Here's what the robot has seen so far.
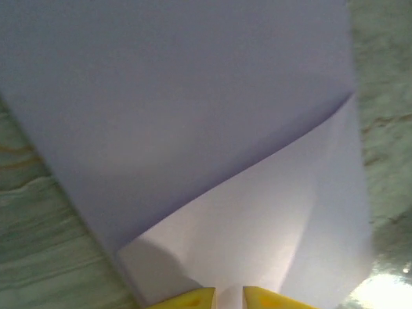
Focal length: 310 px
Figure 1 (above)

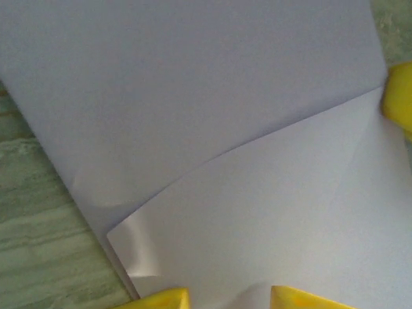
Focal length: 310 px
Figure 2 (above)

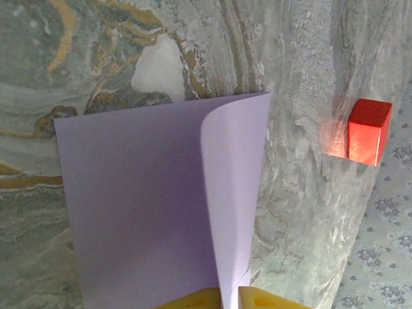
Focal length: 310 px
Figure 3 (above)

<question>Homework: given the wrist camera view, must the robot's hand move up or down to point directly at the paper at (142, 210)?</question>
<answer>up</answer>
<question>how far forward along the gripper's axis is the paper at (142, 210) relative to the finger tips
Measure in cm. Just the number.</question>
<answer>1.4</answer>
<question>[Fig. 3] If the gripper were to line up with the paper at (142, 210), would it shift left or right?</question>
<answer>left</answer>
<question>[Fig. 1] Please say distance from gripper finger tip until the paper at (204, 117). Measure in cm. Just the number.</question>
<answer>5.5</answer>
